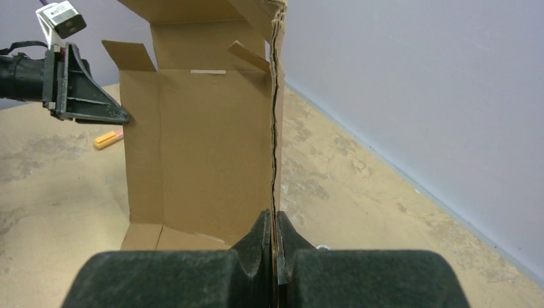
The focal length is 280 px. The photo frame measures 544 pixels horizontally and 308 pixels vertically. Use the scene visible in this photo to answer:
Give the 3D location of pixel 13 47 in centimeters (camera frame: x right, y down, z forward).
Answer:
(-38.1, -15.9, 39.8)

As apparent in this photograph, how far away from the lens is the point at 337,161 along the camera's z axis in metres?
0.633

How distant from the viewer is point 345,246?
488 mm

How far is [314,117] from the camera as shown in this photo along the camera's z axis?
0.741 m

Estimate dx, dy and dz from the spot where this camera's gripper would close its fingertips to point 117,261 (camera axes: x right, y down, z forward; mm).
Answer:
(-18, -13, -114)

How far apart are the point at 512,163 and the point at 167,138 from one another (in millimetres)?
578

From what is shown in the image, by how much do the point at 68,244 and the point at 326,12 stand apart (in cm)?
70.8

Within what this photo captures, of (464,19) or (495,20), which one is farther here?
(464,19)

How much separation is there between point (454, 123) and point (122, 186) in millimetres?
645

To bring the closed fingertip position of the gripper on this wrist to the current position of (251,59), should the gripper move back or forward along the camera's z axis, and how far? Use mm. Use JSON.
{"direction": "forward", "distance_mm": 202}

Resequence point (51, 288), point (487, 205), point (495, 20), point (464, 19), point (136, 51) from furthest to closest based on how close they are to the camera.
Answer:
1. point (487, 205)
2. point (464, 19)
3. point (495, 20)
4. point (51, 288)
5. point (136, 51)

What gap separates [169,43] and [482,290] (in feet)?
2.019

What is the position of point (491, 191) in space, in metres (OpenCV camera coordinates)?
(0.403, 0.063, 0.517)

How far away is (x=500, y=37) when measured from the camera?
429 mm

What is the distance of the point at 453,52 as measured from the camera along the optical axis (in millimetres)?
487

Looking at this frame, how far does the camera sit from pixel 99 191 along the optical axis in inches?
20.19

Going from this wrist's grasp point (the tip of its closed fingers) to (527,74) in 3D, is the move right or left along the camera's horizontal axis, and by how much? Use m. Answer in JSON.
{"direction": "right", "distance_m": 0.382}

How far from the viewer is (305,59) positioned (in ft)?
2.573

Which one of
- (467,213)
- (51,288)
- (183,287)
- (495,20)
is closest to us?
(183,287)

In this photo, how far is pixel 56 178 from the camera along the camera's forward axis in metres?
0.523

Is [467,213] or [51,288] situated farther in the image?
[467,213]

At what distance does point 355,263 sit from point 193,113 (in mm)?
406

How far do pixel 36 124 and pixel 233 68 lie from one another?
1.780ft

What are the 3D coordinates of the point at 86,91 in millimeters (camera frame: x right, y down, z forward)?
(-269, -94, 389)

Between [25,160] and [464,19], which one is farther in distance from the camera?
[25,160]

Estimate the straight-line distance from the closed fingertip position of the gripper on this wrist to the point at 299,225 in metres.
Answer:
0.374

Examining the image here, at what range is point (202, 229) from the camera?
450mm
